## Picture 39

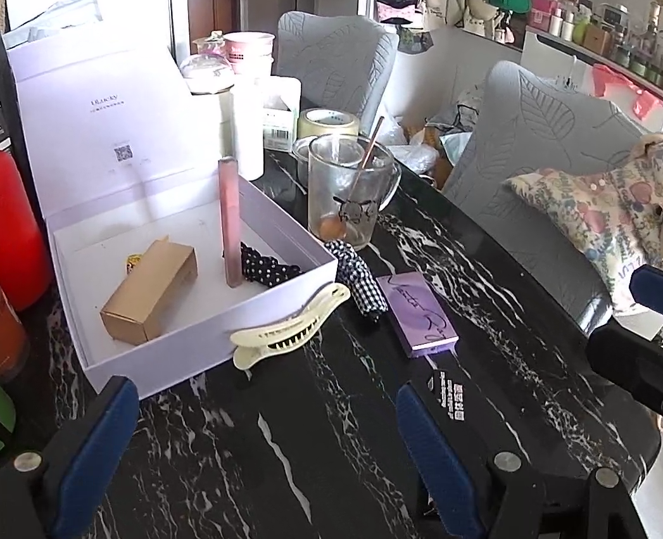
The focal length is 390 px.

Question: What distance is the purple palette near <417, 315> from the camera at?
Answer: roughly 35.1cm

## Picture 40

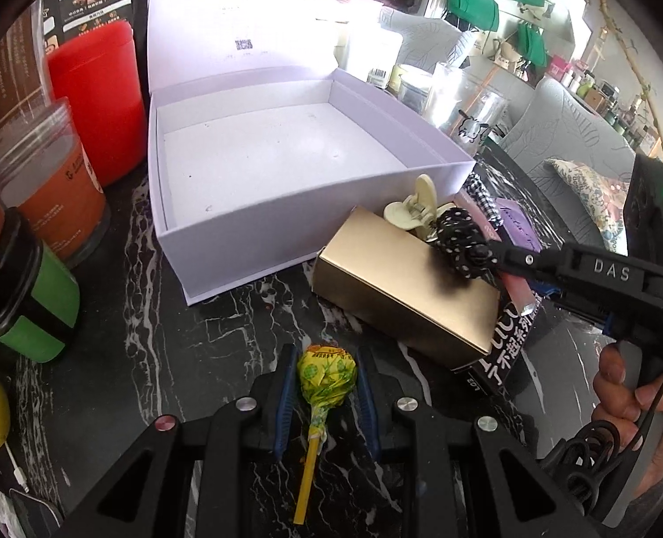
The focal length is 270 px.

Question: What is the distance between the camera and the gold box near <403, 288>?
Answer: roughly 12.6cm

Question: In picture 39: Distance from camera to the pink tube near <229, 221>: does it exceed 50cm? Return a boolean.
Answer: false

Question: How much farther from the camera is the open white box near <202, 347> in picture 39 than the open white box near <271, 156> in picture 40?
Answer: 5.8cm

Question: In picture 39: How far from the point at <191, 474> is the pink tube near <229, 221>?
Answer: roughly 20.3cm

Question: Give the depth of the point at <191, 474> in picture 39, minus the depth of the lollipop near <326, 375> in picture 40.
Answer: 13.0cm

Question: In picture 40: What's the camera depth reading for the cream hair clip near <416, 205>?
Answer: roughly 15.5cm

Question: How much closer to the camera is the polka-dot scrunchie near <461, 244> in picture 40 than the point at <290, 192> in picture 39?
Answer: 39.3cm

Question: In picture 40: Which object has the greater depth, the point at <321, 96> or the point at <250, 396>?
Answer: the point at <321, 96>

